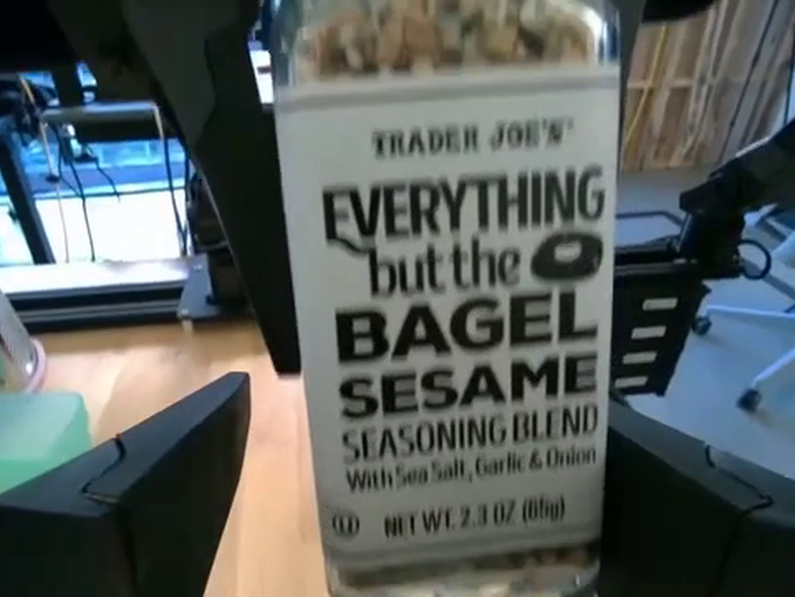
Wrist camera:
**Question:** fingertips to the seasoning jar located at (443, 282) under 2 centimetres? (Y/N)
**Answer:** N.

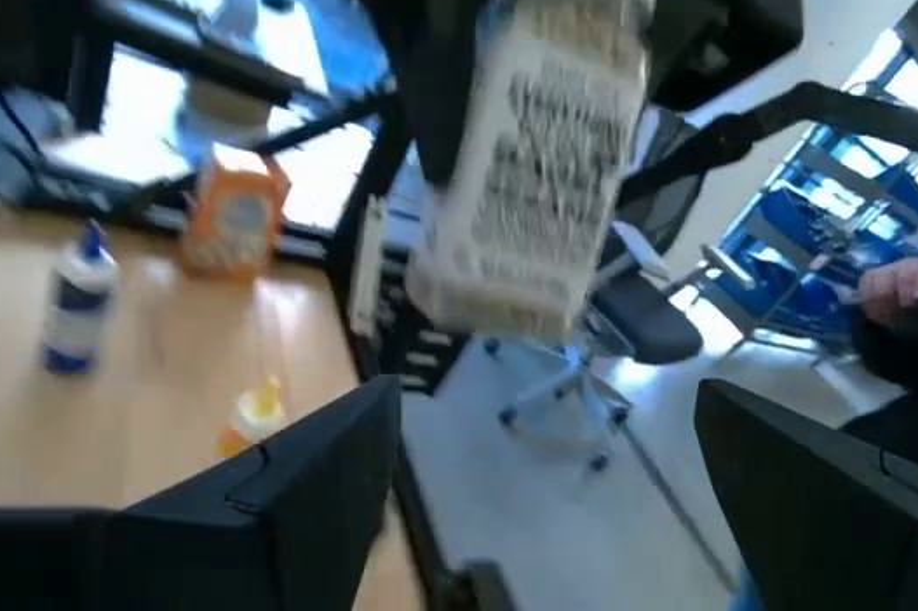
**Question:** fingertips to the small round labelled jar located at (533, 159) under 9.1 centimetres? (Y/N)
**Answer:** Y.

